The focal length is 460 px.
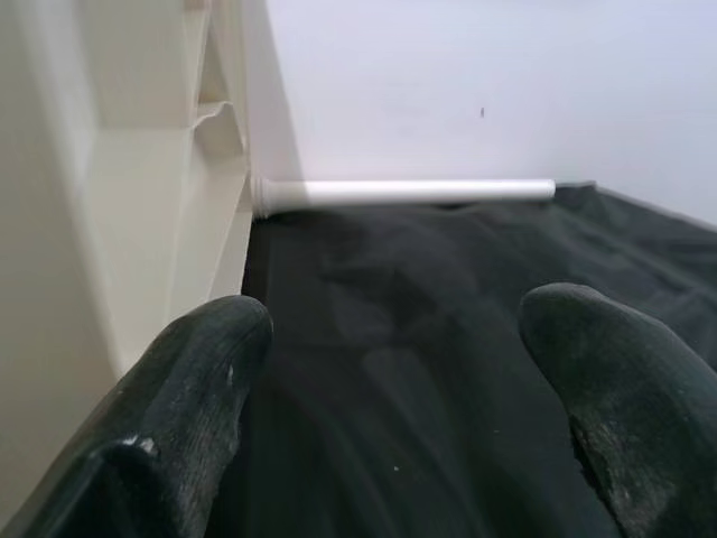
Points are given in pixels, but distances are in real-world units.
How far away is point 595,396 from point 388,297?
0.977ft

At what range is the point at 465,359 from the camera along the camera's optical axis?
29.4cm

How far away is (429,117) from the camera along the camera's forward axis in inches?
21.75

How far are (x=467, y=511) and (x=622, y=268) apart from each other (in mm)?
341

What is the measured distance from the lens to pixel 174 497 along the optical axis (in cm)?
6.0

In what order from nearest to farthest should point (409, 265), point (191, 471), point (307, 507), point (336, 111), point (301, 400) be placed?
point (191, 471) → point (307, 507) → point (301, 400) → point (409, 265) → point (336, 111)

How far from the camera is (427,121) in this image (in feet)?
1.82

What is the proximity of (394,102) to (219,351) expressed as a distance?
51.4 cm

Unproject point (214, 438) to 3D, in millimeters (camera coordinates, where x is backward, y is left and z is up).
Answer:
(-69, 22, -27)

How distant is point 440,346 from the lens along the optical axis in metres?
0.31

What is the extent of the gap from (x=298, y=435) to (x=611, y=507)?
0.613 ft

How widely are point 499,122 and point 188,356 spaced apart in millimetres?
572

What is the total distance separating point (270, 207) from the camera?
1.773 ft

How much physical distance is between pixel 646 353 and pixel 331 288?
12.83 inches

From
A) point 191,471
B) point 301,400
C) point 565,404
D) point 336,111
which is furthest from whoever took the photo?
point 336,111

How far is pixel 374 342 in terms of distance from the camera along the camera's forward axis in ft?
1.03

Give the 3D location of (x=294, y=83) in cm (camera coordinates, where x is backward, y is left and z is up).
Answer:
(-51.4, 7.4, 20.3)

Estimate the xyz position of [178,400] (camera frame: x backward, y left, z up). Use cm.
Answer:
(-6.3, 2.5, -2.0)

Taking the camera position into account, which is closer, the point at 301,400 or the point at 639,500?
the point at 639,500

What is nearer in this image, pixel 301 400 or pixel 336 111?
pixel 301 400

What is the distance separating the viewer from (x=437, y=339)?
31.6 cm

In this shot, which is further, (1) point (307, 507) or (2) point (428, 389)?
(2) point (428, 389)

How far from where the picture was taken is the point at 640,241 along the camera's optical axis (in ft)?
1.68
